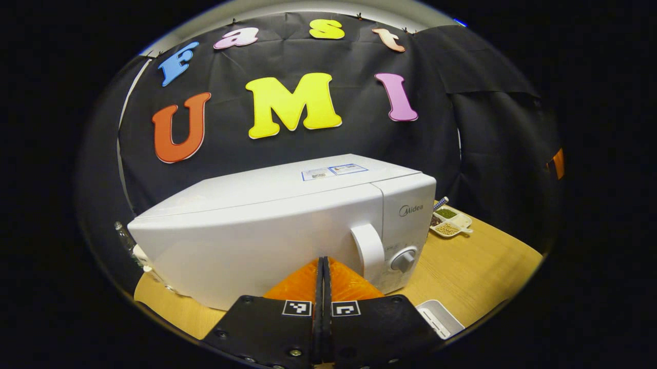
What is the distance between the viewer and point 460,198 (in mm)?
641

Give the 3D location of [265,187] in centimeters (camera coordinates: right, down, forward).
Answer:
(-7.7, 0.1, 19.0)

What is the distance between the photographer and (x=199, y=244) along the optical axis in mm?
114

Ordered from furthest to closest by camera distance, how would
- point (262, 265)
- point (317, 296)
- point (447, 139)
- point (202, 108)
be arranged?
point (447, 139)
point (202, 108)
point (262, 265)
point (317, 296)

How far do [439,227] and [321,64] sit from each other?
0.801 meters

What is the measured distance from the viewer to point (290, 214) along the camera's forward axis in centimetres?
12.4

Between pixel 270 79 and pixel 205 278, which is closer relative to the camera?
pixel 205 278

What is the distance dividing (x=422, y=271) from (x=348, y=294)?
278 millimetres

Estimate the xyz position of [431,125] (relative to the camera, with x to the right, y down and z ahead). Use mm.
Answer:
(491, -329, 612)

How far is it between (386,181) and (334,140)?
0.478m

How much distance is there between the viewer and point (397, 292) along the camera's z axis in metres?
0.218

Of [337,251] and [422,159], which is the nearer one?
[337,251]

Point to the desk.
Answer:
(477,266)

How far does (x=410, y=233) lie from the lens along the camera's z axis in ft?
0.533

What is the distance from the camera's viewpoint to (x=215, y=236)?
4.53 inches

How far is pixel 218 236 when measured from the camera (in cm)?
11.6

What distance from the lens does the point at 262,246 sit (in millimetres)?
127

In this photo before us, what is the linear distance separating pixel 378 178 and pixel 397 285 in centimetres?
20.6
